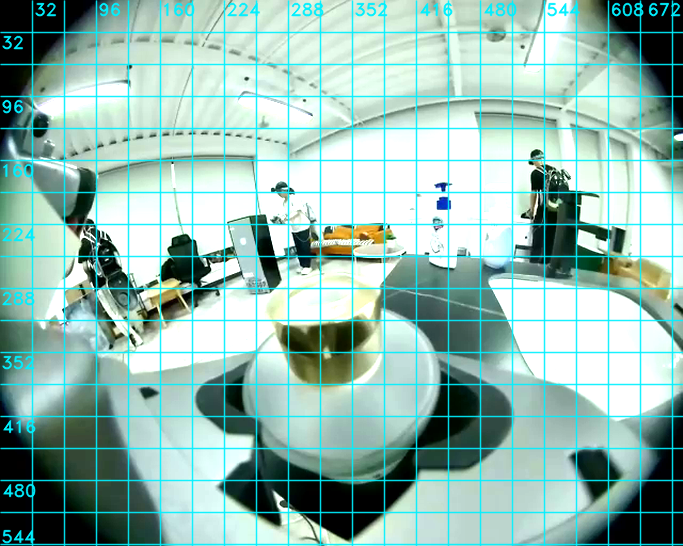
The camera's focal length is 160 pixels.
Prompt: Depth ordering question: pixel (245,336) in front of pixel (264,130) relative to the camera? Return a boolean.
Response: True

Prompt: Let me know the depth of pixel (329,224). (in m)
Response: I'd estimate 4.11 m.

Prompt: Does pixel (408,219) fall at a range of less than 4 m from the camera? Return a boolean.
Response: True

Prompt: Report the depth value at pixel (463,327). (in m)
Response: Estimated at 0.16 m.

